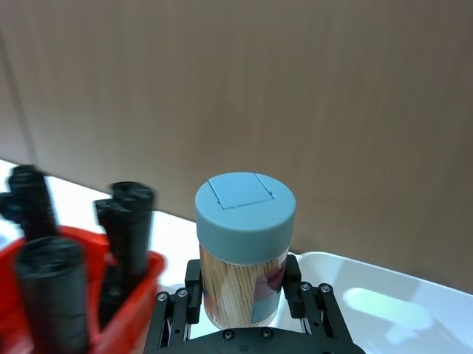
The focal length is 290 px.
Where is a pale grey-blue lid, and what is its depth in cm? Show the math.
Position in the image: (245, 209)
Opposite edges: (196, 211), (292, 225)
Apparent size = √((292 - 196)² + (225 - 211)²) = 97 px
Physical size ≈ 4.1 cm
Depth = focal length × physical size / apparent size = 290 × 4.1 / 97 = 12.3 cm
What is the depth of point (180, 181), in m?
0.485
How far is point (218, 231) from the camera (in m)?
0.116
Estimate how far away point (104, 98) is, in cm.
47.3
